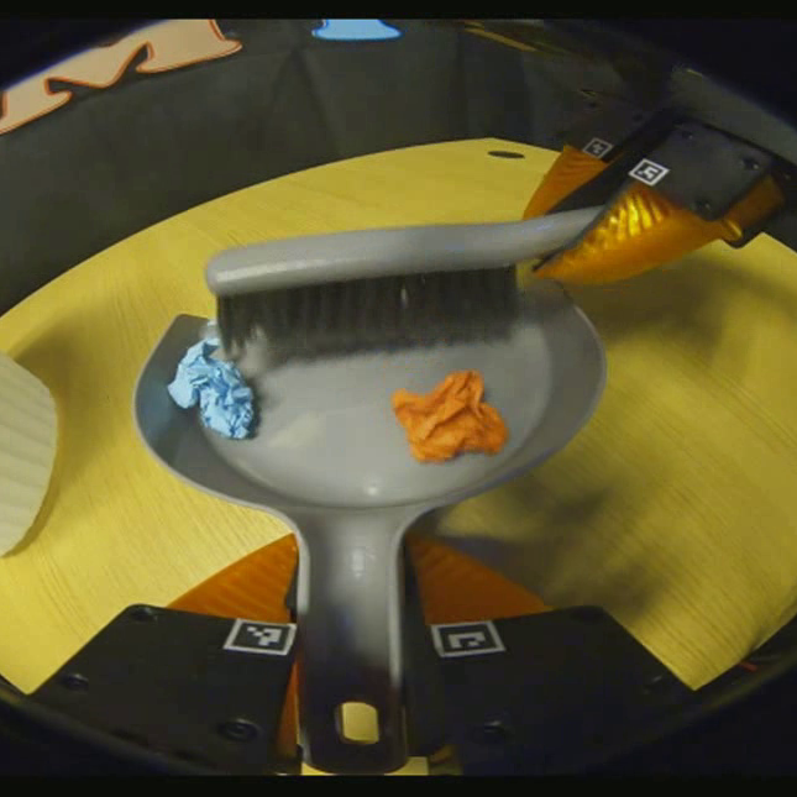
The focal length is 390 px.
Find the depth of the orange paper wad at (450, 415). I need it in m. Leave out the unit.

0.166

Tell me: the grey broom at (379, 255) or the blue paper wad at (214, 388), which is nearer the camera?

grey broom

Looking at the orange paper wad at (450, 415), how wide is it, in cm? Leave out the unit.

4.2

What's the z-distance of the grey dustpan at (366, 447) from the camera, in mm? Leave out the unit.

174

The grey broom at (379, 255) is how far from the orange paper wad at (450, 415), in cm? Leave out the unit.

8.2

